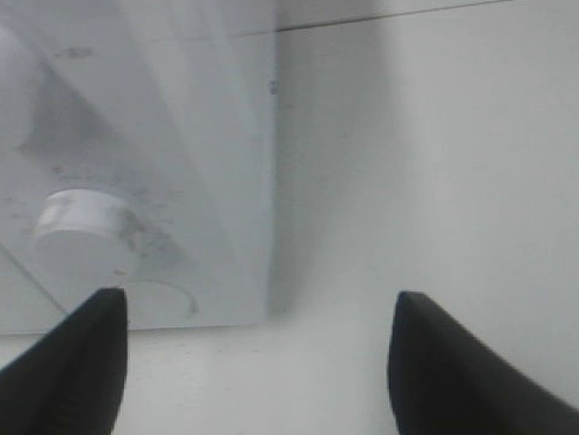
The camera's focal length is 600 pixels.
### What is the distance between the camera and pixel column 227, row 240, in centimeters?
21.8

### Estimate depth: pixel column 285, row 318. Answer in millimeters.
291

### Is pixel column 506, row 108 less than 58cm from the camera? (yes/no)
Yes

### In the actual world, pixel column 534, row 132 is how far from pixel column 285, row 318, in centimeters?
17.1

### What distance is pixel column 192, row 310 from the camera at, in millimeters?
260

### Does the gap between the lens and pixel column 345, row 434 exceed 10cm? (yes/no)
Yes

